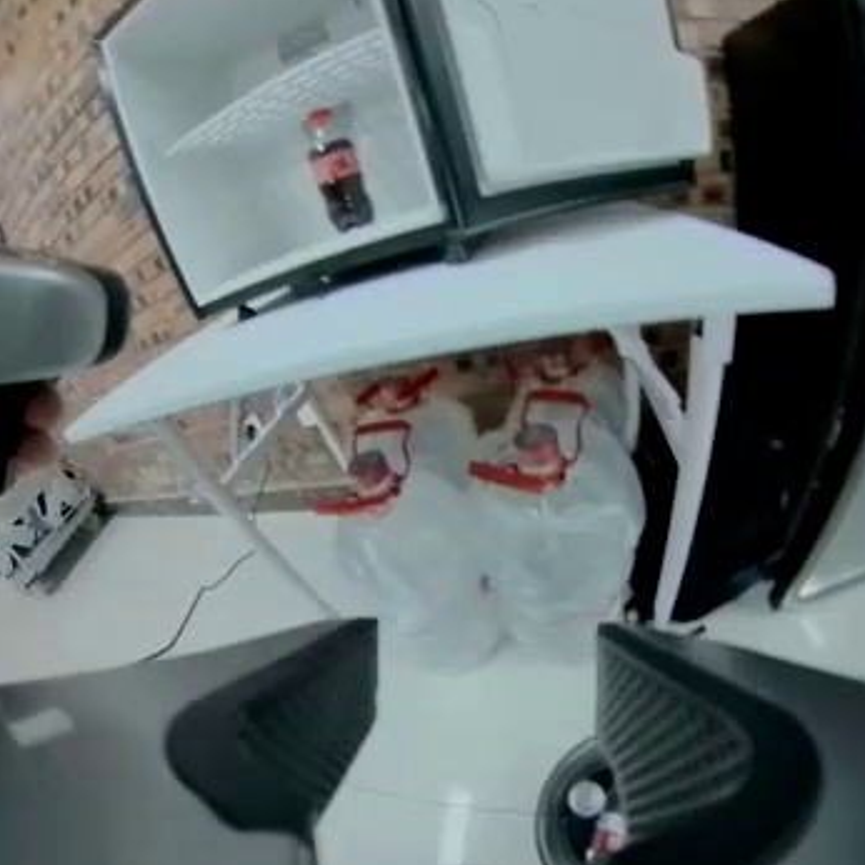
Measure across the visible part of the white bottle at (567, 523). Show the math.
Physical span ≈ 21.9 cm
Endpoints: (483, 541), (642, 508)
Span in pixels = √((642 − 483)² + (541 − 508)²) = 162 px
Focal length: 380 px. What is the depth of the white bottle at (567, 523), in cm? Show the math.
Distance = focal length × physical span ÷ span in pixels = 380 × 21.9 ÷ 162 = 51.4 cm
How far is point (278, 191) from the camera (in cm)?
52.2
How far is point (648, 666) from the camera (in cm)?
6.8
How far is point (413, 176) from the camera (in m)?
0.496
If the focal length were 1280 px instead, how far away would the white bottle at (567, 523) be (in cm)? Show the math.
Distance = focal length × physical span ÷ span in pixels = 1280 × 21.9 ÷ 162 = 173.0 cm
